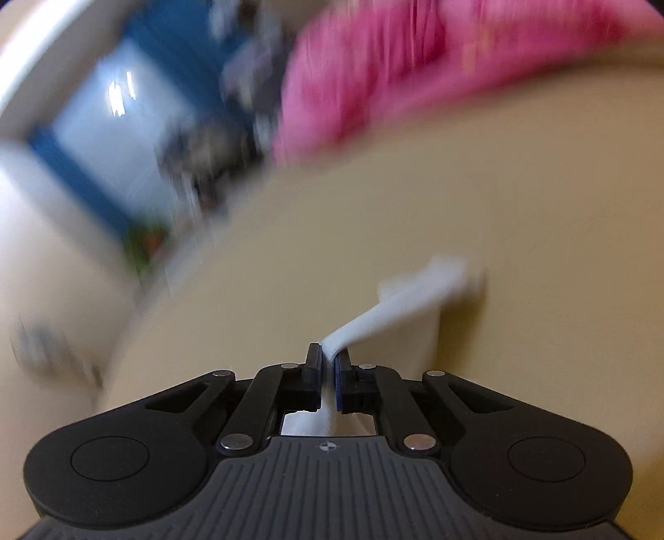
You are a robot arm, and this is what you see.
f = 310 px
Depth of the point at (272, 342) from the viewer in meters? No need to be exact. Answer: 0.37 meters
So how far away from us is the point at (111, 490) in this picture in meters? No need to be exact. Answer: 0.04 meters
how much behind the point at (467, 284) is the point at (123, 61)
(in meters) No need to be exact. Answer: 1.45 meters
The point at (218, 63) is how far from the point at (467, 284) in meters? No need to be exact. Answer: 2.52 meters
